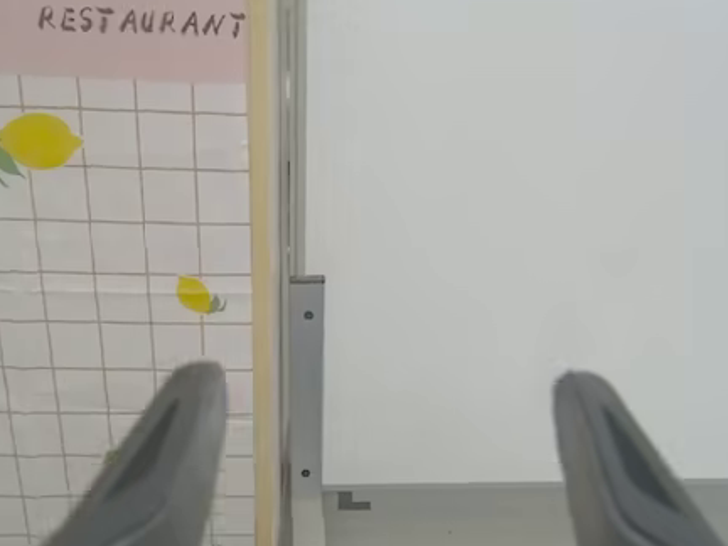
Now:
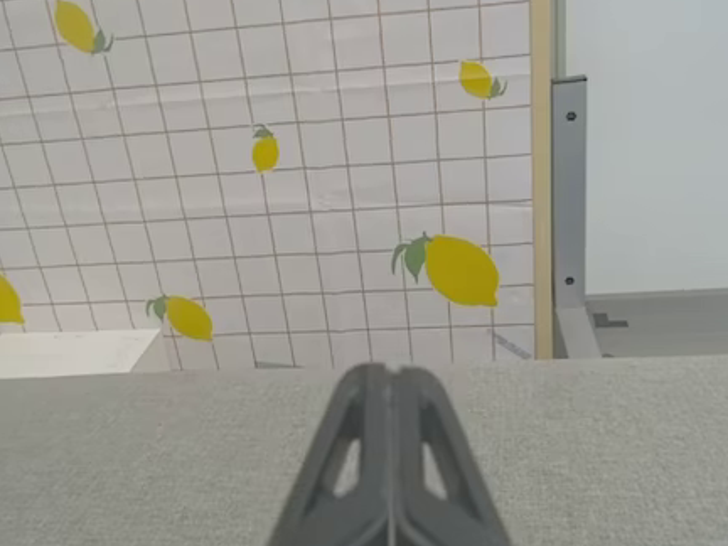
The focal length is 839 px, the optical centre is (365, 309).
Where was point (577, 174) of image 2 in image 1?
[312, 370]
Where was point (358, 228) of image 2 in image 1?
[63, 432]
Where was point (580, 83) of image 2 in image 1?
[318, 284]
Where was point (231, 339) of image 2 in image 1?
out of view
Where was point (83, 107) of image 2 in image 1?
out of view
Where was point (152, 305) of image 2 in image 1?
out of view
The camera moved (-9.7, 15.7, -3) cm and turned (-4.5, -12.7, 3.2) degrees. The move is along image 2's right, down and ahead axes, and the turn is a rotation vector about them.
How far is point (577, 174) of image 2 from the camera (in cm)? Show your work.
In image 1: (312, 370)
Lens distortion: small
Without the rotation = (312, 370) rotated by (4.5, 12.7, -3.2) degrees = (501, 302)
Parallax in y = 302 - 174 = 128 px
Pixels from centre = 302 - 309 = -7 px
Depth = (focal length × move down - pixels from centre × move ahead) / parallax = (839 × 15.7 - (-7) × (-3)) / 128 = (13172.3 - 21) / 128 = 13151.3 / 128 = 102.7 cm
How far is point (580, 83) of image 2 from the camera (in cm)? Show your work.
In image 1: (318, 284)
Lens distortion: small
Without the rotation = (318, 284) rotated by (4.5, 12.7, -3.2) degrees = (502, 214)
Parallax in y = 214 - 83 = 131 px
Pixels from centre = 214 - 309 = -95 px
Depth = (focal length × move down - pixels from centre × move ahead) / parallax = (839 × 15.7 - (-95) × (-3)) / 131 = (13172.3 - 285) / 131 = 12887.3 / 131 = 98.4 cm
